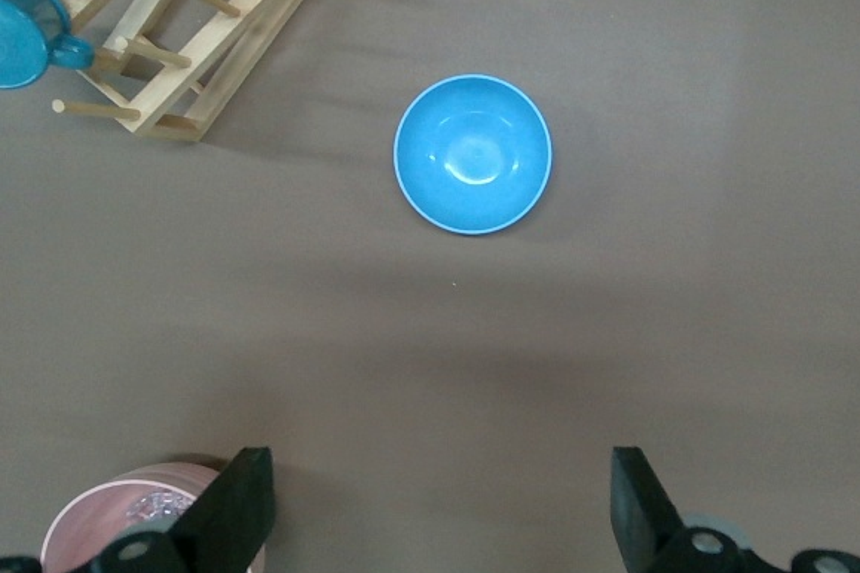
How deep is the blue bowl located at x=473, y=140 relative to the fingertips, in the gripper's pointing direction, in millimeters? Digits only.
371
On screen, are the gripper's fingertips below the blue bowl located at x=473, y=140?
Yes.
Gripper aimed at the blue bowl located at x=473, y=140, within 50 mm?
No.
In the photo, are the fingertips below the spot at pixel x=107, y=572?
No.
